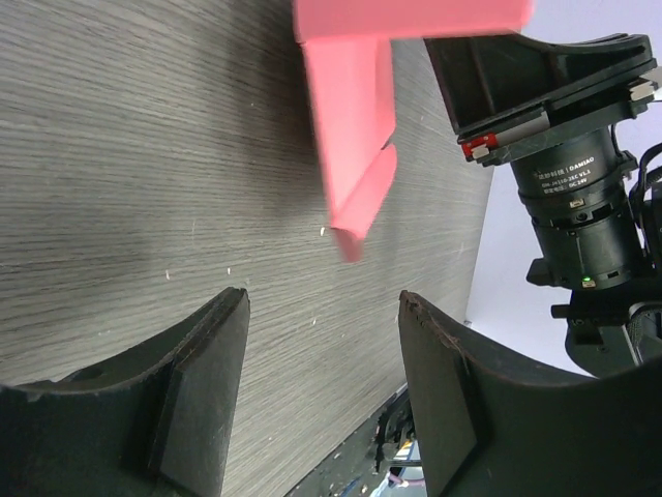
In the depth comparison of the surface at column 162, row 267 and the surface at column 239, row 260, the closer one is the surface at column 162, row 267.
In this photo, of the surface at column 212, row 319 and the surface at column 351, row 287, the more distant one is the surface at column 351, row 287.
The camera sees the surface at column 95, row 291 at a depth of fourteen centimetres.
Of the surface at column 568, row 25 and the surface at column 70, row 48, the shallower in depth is the surface at column 70, row 48.
